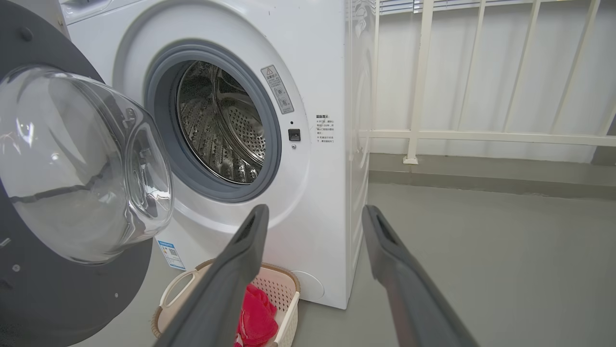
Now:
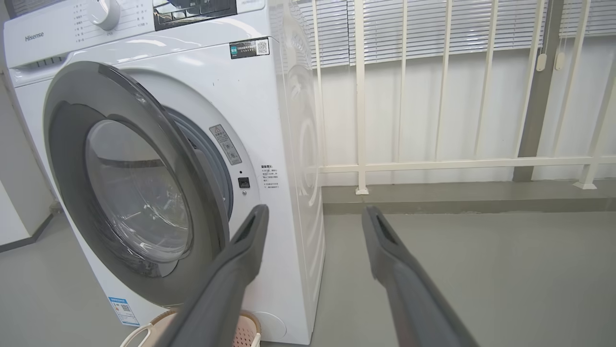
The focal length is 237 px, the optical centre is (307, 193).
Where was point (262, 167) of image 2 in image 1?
[316, 118]
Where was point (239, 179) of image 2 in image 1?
[290, 131]
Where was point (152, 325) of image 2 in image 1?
[196, 270]
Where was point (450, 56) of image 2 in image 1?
[542, 3]
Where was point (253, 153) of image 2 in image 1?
[309, 100]
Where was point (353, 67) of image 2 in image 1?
[418, 15]
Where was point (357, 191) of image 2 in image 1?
[405, 159]
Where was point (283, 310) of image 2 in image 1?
[323, 272]
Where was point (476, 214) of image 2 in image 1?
[541, 196]
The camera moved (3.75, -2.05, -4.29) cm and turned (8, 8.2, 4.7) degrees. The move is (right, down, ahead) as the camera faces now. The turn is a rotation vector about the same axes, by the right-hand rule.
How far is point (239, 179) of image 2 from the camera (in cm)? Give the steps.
Match in image 1: (290, 131)
Lens distortion: small
Without the rotation = (290, 131) rotated by (-8, -8.2, -4.7) degrees = (252, 167)
Disparity in x = 252 - 239 = 13 px
Pixels from centre = 252 - 307 = -55 px
Depth = (focal length * move right - pixels from centre * move ahead) / disparity = (237 * 3.75 - (-55) * (-4.29)) / 13 = (888.75 - 235.95) / 13 = 652.8 / 13 = 50.2 cm
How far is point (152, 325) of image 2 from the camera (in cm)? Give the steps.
Match in image 1: (196, 270)
Lens distortion: small
Without the rotation = (196, 270) rotated by (-8, -8.2, -4.7) degrees = (152, 329)
Disparity in y = 329 - 325 = 4 px, too small to triangulate
Depth by eye: about 59.0 cm
